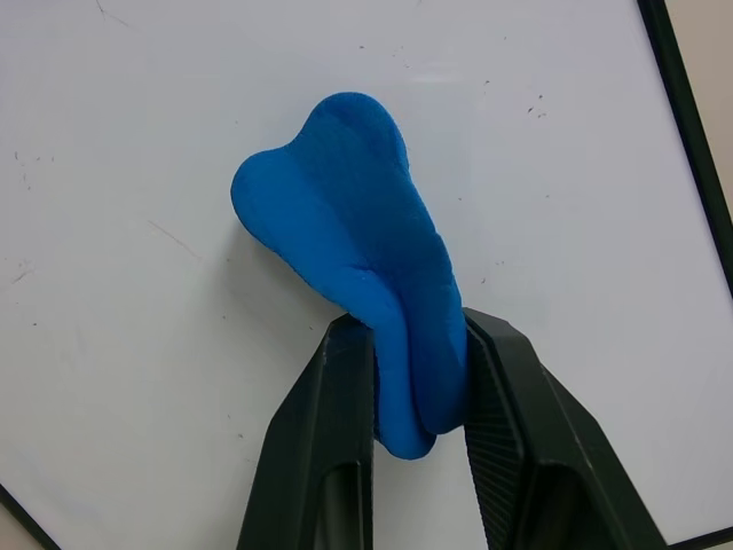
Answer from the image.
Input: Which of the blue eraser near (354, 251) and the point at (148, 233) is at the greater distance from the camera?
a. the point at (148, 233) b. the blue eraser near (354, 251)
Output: a
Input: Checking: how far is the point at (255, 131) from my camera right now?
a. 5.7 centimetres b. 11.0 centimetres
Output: b
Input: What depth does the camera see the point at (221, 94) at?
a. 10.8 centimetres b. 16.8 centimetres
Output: a
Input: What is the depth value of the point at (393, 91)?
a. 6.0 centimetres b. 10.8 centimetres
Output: b
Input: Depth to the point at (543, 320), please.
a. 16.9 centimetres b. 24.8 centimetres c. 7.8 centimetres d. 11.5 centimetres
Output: d
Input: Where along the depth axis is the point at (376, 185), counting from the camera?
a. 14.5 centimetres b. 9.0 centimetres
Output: b
